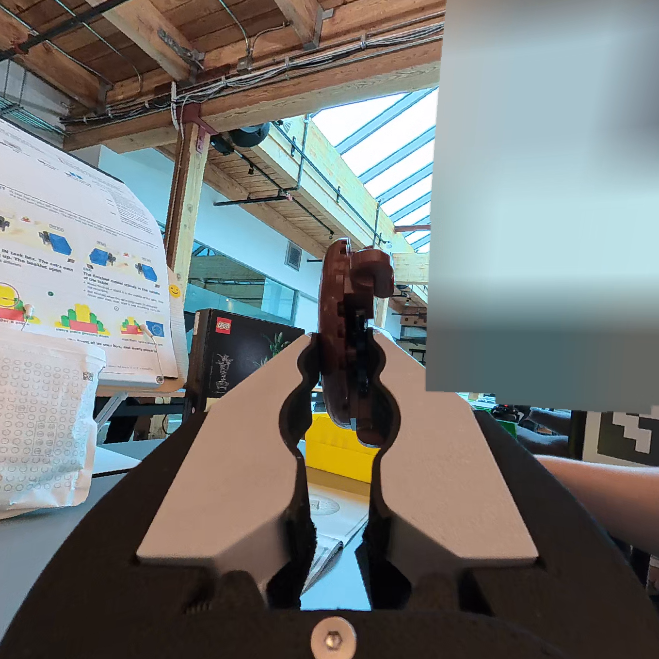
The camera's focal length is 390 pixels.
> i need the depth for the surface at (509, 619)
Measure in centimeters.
approx. 5.0 cm
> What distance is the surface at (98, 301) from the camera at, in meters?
approx. 0.580 m
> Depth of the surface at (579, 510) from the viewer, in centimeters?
approx. 6.6 cm
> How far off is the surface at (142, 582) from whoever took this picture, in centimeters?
approx. 5.8 cm
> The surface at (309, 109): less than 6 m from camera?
yes
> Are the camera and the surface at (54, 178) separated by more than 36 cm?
yes
